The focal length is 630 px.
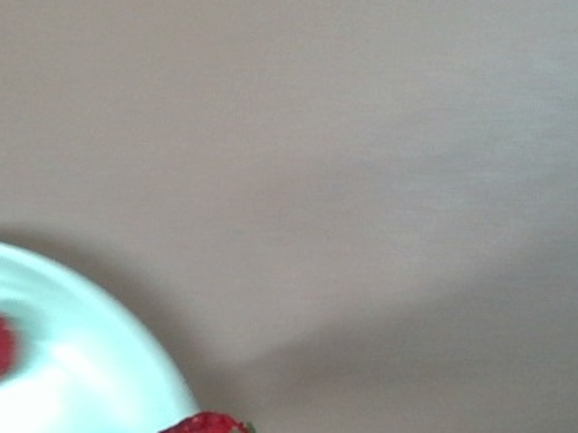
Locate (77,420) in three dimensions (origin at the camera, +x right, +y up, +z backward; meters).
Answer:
(-0.080, -0.077, -0.226)

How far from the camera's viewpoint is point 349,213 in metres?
0.25

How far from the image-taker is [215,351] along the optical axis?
23.9cm

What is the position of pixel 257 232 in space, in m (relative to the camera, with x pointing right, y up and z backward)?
(-0.013, -0.007, -0.246)

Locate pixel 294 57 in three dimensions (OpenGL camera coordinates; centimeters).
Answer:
(0.2, 6.2, -25.6)

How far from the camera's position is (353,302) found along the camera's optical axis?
0.805 ft

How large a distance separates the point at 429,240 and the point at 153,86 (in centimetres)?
12.4

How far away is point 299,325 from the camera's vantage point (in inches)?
9.55

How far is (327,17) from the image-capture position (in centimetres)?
25.9

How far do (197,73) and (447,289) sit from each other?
12.9 centimetres

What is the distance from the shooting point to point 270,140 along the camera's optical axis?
25.1 cm

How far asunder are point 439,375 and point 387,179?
7.9cm

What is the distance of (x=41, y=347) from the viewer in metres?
0.23

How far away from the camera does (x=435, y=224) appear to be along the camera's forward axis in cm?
25.2

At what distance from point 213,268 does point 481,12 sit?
0.15 m

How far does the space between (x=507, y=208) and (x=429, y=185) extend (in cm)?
3.2

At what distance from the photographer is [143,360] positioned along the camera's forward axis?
0.21 metres

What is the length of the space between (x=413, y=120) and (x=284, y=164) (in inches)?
2.10
